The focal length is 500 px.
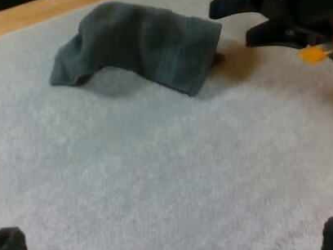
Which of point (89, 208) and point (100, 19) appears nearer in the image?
point (89, 208)

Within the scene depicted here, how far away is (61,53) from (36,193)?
0.205 metres

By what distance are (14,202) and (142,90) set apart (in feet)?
0.734

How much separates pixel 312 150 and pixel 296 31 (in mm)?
144

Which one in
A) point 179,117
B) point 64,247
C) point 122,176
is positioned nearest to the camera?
point 64,247

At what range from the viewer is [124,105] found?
2.001 ft

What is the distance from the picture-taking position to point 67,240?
469 millimetres

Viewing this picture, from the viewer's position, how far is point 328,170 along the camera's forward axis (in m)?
0.579

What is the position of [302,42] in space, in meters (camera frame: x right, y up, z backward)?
(0.154, 0.094, -0.573)

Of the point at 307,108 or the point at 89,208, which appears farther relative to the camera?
the point at 307,108

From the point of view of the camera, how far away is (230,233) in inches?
19.65

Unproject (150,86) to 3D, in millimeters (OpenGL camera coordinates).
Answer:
(-21, 50, -642)

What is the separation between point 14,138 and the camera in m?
0.549

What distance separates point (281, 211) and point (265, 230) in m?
0.032

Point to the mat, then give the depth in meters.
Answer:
[130,191], 0.519 meters

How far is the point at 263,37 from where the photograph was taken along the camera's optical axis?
586 millimetres

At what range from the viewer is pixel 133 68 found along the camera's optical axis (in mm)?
655

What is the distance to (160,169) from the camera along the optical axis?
0.546 metres
